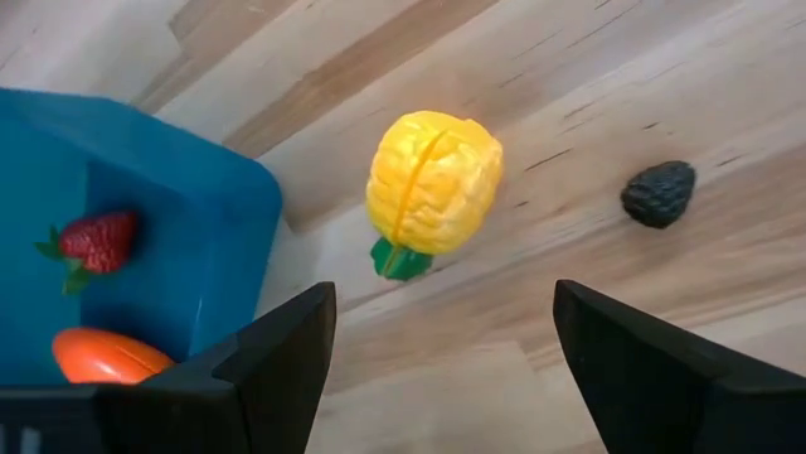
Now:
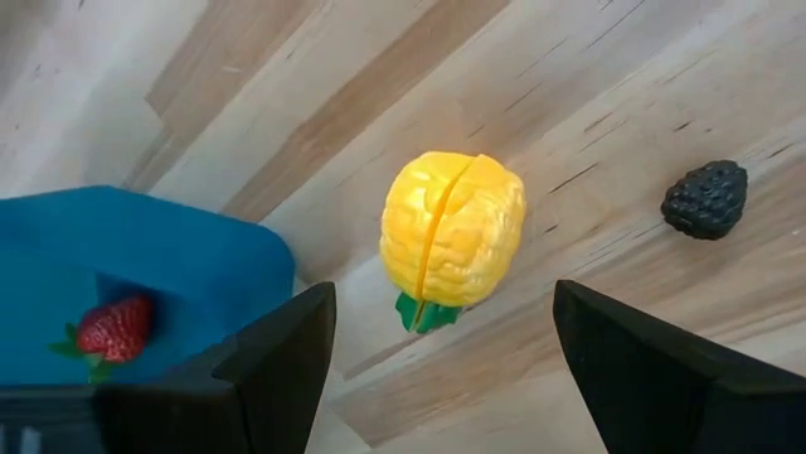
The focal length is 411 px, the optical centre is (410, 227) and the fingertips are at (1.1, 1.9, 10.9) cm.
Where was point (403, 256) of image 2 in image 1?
[386, 196]
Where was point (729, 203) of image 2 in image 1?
[677, 195]
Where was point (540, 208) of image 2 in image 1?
[516, 183]
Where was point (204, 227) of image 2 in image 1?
[203, 156]
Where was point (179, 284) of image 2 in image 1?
[170, 201]
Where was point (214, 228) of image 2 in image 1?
[213, 159]
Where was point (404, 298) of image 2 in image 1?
[382, 243]
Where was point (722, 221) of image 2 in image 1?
[668, 210]
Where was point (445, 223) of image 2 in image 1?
[429, 167]
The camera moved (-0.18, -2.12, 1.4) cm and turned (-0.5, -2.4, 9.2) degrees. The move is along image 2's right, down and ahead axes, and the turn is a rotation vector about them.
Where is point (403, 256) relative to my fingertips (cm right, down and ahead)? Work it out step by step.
Same point in image 1: (386, 196)
Lens distortion: small
Corrected for the turn = (386, 196) rotated by (0.5, 2.4, -9.2) degrees = (398, 195)
Parallax in y = 195 - 256 = -61 px
Pixels from centre = 195 - 227 = -32 px
Depth = (focal length × move down - pixels from centre × move ahead) / parallax = (411 × (-2.12) - (-32) × 1.4) / (-61) = (-871.32 - (-44.8)) / (-61) = -826.52 / (-61) = 13.5 cm
Right of the camera = (x - centre x) × depth / focal length = (403 - 410) × 13.5 / 411 = -0.2 cm
Down from the camera = (y - centre y) × depth / focal length = (256 - 227) × 13.5 / 411 = 1.0 cm
From the fingertips = (right, down, depth) - fingertips = (-0.2, 1.0, 13.5) - (1.1, 1.9, 10.9) = (-1.3, -0.9, 2.6) cm
Between the fingers? no
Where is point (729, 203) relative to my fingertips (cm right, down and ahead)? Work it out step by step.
Same point in image 1: (677, 195)
Lens distortion: small
Corrected for the turn = (677, 195) rotated by (0.5, 2.4, -9.2) degrees = (693, 145)
Parallax in y = 145 - 203 = -58 px
Pixels from centre = 145 - 227 = -82 px
Depth = (focal length × move down - pixels from centre × move ahead) / parallax = (411 × (-2.12) - (-82) × 1.4) / (-58) = (-871.32 - (-114.8)) / (-58) = -756.52 / (-58) = 13.0 cm
Right of the camera = (x - centre x) × depth / focal length = (729 - 410) × 13.0 / 411 = 10.1 cm
Down from the camera = (y - centre y) × depth / focal length = (203 - 227) × 13.0 / 411 = -0.8 cm
From the fingertips = (right, down, depth) - fingertips = (10.1, -0.8, 13.0) - (1.1, 1.9, 10.9) = (9.0, -2.7, 2.1) cm
Between the fingers? no
